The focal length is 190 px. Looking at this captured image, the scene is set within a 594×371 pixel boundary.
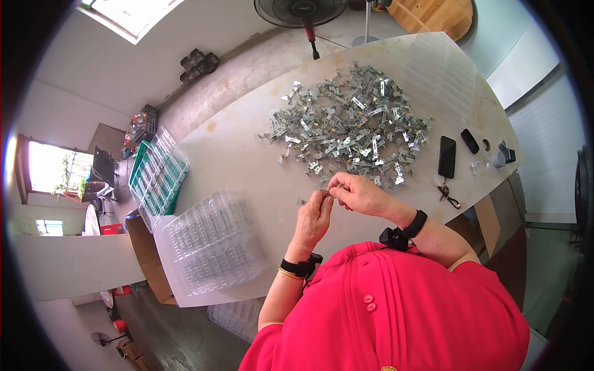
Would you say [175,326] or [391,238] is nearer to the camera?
[391,238]

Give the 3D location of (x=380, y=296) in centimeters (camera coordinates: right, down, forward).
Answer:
(10.0, 13.1, 19.8)

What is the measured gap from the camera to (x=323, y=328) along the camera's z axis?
0.19 metres

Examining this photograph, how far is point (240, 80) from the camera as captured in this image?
176.8 cm

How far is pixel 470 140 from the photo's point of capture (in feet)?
1.79

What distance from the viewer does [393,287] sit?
196 mm

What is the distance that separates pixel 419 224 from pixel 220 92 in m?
2.21

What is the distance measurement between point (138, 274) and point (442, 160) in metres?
2.53

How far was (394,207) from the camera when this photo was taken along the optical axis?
31.4 centimetres

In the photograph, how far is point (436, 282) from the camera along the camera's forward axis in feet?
0.57

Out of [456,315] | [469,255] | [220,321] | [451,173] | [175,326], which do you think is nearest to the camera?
[456,315]

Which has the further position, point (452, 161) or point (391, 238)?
point (452, 161)

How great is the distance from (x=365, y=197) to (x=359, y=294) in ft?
0.60

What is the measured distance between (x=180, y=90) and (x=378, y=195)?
2.88m

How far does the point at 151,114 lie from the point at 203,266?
259.1cm

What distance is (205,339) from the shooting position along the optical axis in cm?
160.4

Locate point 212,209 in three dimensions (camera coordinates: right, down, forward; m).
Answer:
(-0.331, 0.062, 0.666)

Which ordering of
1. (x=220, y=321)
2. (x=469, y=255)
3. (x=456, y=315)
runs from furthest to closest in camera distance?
(x=220, y=321), (x=469, y=255), (x=456, y=315)

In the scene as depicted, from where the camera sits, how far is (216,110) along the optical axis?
1772mm

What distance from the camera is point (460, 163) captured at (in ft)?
1.86

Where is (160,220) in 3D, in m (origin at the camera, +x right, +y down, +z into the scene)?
(-0.659, 0.131, 0.717)

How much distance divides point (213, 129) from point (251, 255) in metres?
0.63

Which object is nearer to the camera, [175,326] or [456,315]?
[456,315]
